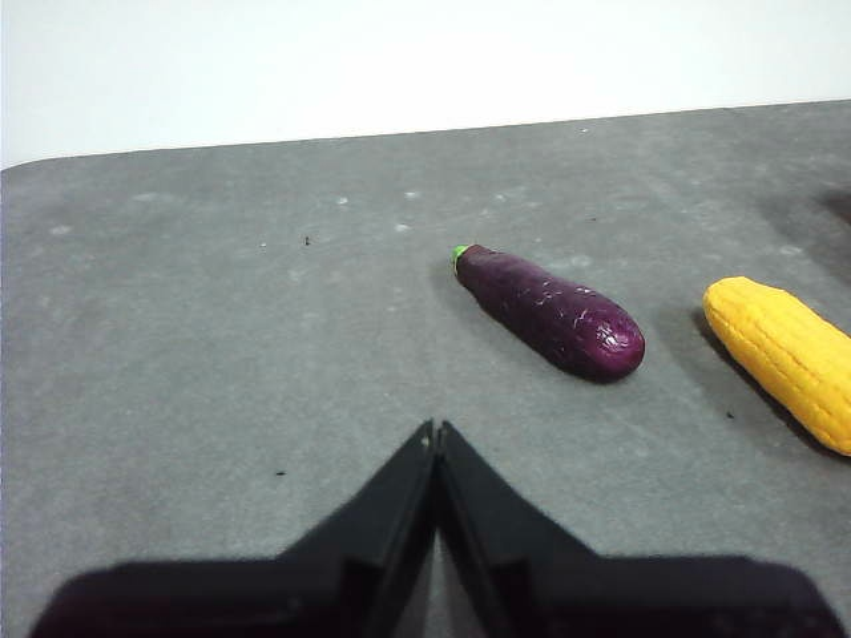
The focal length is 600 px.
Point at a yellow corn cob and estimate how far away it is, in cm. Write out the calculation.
Location: (785, 356)
Opposite edges: (762, 388), (827, 321)
Apparent size = √((827 − 762)² + (388 − 321)²) = 93 px
True size ≈ 4.4 cm
Depth = focal length × true size / apparent size = 600 × 4.4 / 93 = 28.4 cm
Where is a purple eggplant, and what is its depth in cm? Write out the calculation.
Location: (552, 313)
Opposite edges: (528, 344), (561, 277)
Apparent size = √((561 − 528)² + (344 − 277)²) = 75 px
True size ≈ 4.2 cm
Depth = focal length × true size / apparent size = 600 × 4.2 / 75 = 33.6 cm
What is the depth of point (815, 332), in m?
0.288
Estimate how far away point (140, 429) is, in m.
0.302
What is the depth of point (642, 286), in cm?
40.5
